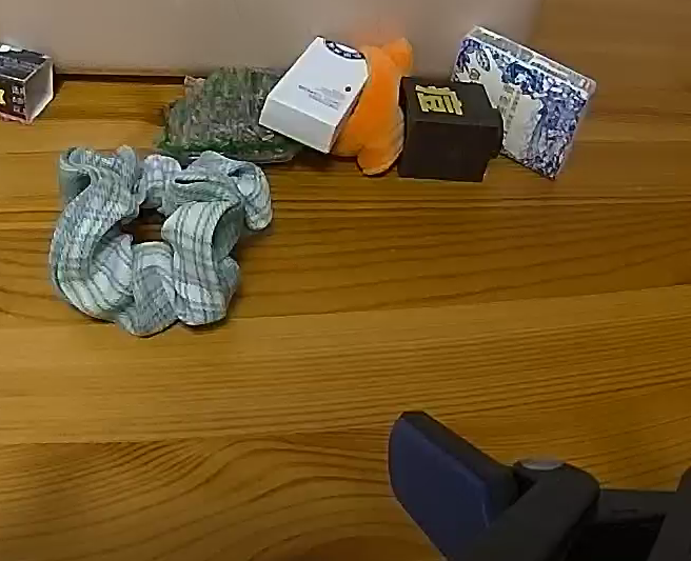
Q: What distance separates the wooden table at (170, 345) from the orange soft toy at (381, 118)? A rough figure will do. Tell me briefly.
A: About 13cm.
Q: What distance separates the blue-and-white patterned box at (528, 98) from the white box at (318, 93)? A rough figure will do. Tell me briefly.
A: About 10cm.
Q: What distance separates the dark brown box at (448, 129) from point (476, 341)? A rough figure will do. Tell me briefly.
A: About 9cm.
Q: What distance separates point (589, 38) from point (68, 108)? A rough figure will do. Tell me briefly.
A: About 31cm.
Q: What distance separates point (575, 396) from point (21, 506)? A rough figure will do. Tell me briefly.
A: About 19cm.
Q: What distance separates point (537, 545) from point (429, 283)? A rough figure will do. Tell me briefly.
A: About 21cm.
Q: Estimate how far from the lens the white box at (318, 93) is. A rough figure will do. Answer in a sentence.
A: It's roughly 30cm from the lens.
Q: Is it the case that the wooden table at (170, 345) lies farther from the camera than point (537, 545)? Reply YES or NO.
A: YES.
